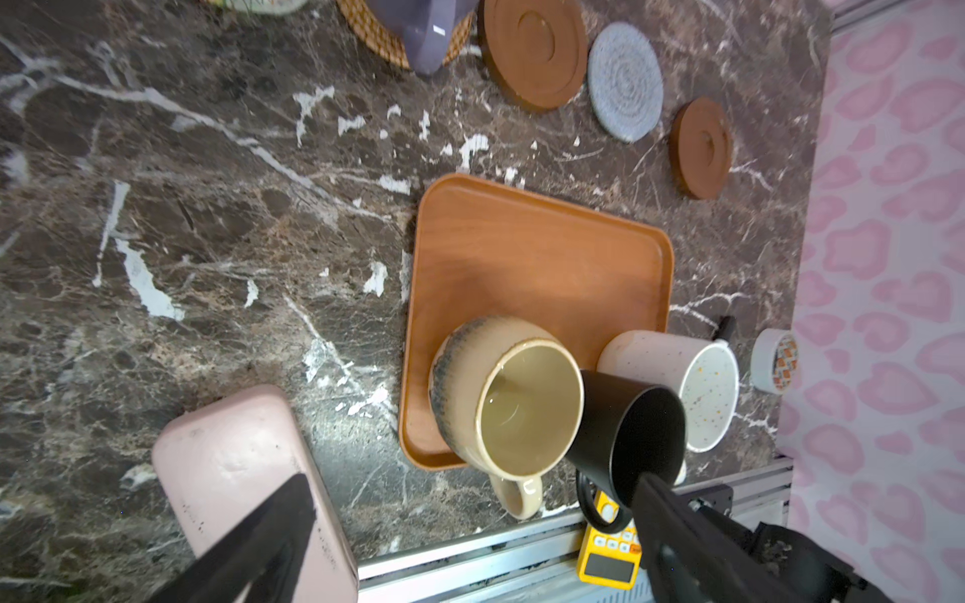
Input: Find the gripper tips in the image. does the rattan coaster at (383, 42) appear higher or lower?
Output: higher
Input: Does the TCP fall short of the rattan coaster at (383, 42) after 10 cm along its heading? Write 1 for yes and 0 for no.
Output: 1
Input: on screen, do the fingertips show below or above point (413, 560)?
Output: above
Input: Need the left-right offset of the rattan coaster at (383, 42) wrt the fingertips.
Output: left 5.8 cm
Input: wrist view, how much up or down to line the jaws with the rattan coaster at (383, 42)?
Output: up 13.3 cm
